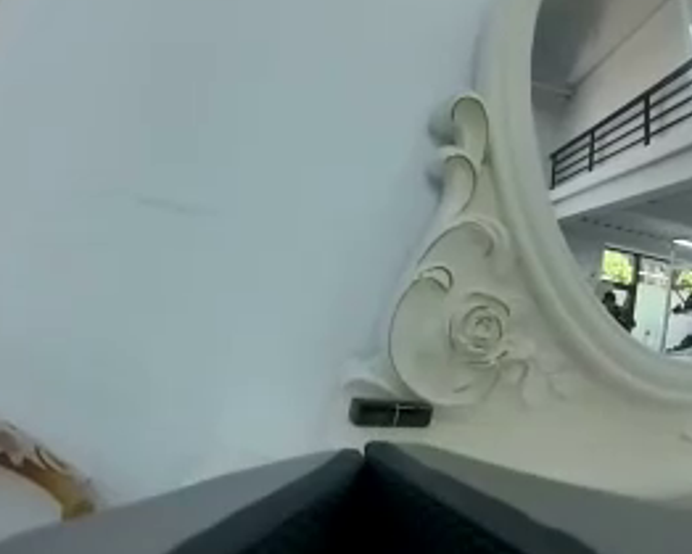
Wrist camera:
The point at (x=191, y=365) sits 42.1 cm from the camera.
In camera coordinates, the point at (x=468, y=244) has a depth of 36.4 cm.
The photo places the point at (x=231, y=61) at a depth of 41.9 cm.
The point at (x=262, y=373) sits 41.8 cm from the camera.
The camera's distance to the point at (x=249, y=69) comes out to 41.8 cm.
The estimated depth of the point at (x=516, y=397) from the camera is 36.5 cm.
